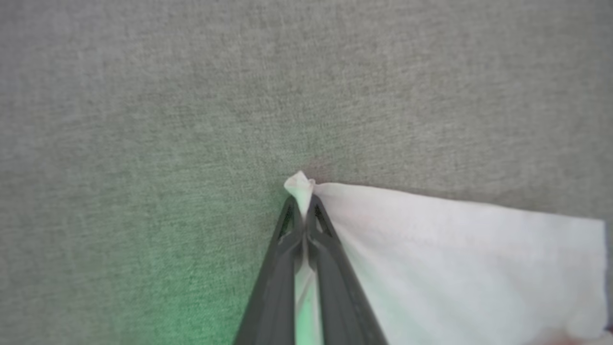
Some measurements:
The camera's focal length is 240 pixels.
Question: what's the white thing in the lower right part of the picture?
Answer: a piece of white cloth

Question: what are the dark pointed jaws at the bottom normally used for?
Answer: gripping and picking things up

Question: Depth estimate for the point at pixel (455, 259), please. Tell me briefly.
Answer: 97 mm from the camera.

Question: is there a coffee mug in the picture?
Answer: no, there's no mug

